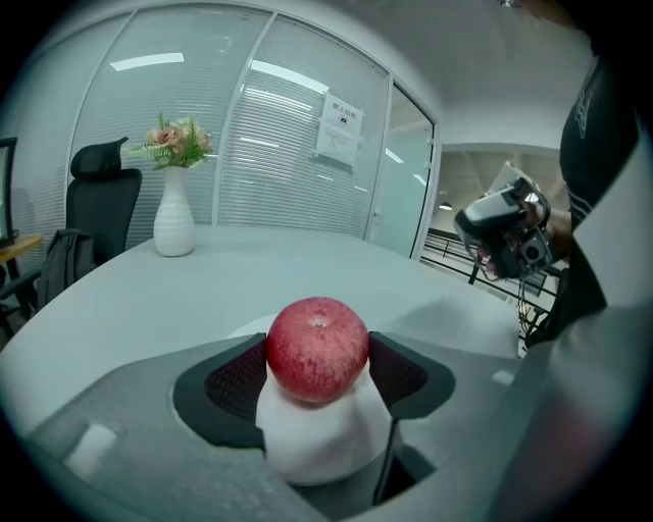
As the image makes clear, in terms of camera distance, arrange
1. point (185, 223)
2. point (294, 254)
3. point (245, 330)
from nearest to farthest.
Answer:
point (245, 330) < point (185, 223) < point (294, 254)

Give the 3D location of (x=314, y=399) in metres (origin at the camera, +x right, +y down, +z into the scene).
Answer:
(-0.006, 0.081, 0.071)

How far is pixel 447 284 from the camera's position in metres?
0.395

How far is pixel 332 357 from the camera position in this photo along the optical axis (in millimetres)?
70

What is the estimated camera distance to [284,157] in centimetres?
79.3

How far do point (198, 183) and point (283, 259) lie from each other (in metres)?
0.722

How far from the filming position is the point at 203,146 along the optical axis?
0.233 meters

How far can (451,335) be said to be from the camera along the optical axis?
7.07 inches

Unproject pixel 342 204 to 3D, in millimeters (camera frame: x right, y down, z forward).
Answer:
(123, -402, 1083)

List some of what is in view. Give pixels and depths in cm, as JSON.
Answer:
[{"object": "apple", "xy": [318, 347], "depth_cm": 7.2}]

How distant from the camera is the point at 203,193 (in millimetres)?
650

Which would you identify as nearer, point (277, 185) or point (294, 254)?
point (294, 254)

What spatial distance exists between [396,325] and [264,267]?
0.890ft

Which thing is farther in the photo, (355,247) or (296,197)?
(296,197)

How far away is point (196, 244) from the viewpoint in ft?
1.275

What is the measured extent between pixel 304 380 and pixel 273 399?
43 mm

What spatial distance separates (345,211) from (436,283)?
0.863m

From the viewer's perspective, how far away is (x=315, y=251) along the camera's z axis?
0.514 m
